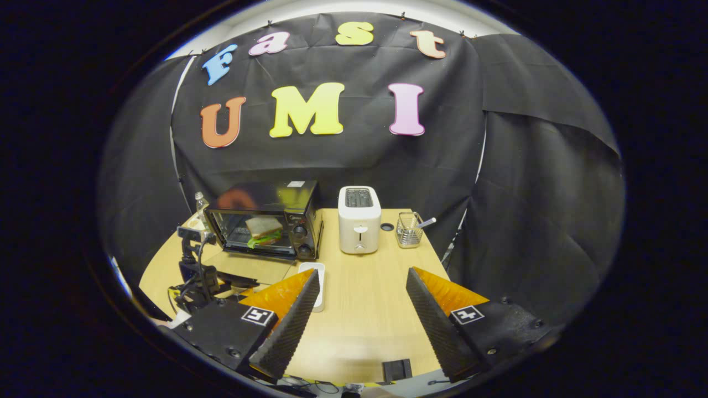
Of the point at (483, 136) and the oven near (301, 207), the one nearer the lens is the oven near (301, 207).
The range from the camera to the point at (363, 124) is 746 mm.
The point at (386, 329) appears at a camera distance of 295 mm.
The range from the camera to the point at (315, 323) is 308 mm.
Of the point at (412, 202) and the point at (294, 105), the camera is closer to the point at (294, 105).
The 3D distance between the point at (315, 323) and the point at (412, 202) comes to 807 mm.
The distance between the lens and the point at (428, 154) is 811 mm.
